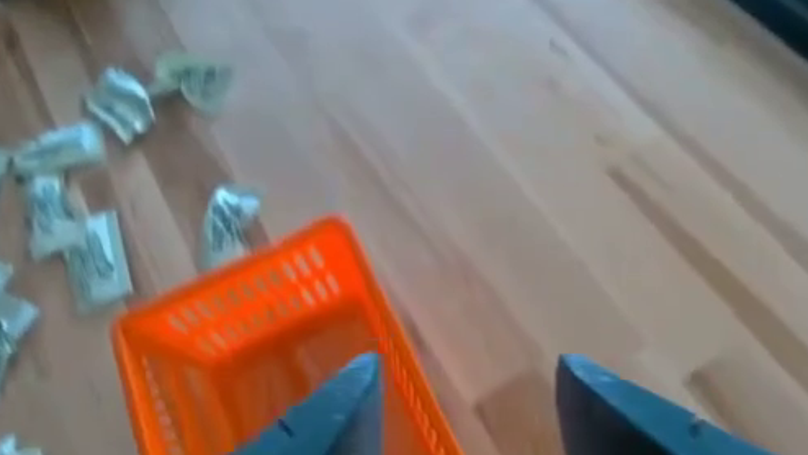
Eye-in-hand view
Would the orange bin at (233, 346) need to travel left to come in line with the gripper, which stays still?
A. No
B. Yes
A. No
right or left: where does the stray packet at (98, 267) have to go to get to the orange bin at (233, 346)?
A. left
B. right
B. right
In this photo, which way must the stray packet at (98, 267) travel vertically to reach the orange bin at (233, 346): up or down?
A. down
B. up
A. down
